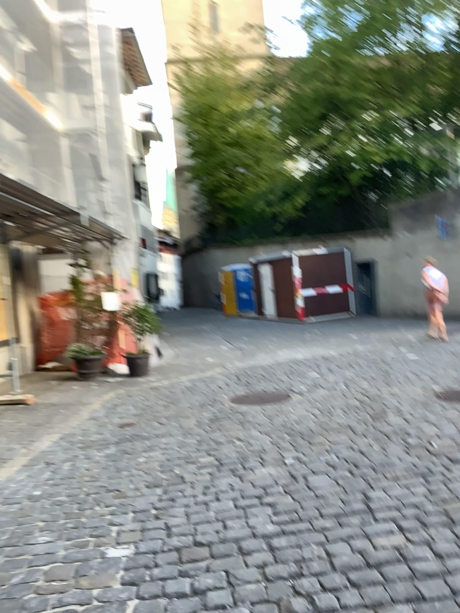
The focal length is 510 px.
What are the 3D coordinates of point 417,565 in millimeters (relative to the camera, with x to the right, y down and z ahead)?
(831, 1174, 2268)

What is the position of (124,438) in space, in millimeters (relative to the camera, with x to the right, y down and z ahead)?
(-928, 1231, 4559)

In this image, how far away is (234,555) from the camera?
2502 mm

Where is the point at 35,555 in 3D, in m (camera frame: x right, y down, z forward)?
(-1.00, 1.33, 2.67)

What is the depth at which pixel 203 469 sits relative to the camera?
12.0 feet

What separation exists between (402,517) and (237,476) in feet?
3.80

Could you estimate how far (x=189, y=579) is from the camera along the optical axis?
2340 millimetres

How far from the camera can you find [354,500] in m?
2.96

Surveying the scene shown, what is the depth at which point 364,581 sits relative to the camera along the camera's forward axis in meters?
2.19

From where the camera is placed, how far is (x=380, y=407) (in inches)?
190

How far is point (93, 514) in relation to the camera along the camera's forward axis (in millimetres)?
3084

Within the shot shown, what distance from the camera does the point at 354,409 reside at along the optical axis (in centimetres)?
482

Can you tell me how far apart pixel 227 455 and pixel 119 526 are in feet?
3.89

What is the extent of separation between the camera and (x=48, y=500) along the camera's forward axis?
3.37 meters
